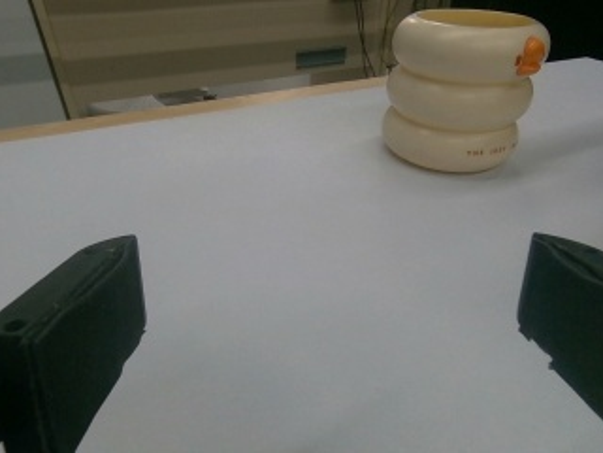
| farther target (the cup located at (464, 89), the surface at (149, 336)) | the cup located at (464, 89) |
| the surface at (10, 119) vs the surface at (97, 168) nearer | the surface at (97, 168) |
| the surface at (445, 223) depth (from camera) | 0.254 m |
